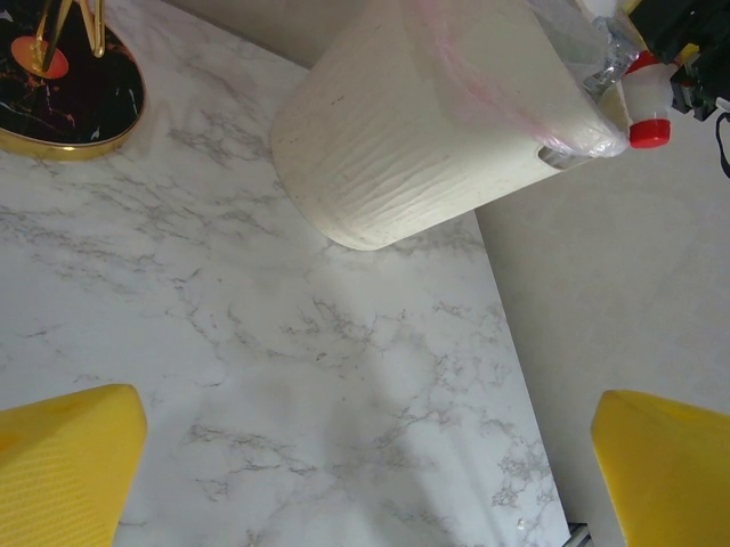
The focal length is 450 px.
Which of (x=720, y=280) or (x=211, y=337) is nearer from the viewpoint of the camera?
(x=211, y=337)

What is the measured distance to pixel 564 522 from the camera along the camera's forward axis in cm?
66.5

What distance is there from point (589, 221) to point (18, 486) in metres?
0.796

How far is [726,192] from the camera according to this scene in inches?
23.77

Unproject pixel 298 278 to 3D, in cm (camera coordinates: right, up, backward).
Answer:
(-6.8, -0.7, -46.9)

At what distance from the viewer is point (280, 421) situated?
15.65 inches

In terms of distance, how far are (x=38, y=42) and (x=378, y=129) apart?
27.2 cm

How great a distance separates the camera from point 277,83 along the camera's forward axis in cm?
55.5

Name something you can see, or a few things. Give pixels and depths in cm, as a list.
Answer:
- bin (422, 137): 38.1 cm
- red cap (651, 133): 39.5 cm

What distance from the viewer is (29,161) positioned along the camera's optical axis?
0.328 m

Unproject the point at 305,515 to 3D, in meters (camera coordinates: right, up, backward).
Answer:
(-0.050, -0.211, -0.383)

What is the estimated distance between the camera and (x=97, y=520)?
80mm

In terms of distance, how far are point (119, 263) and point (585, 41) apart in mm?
374

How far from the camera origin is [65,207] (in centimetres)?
33.4

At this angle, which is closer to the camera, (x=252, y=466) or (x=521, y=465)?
(x=252, y=466)

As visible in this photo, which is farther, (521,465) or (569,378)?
(569,378)

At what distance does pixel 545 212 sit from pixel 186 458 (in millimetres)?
681

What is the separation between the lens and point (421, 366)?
0.559 meters
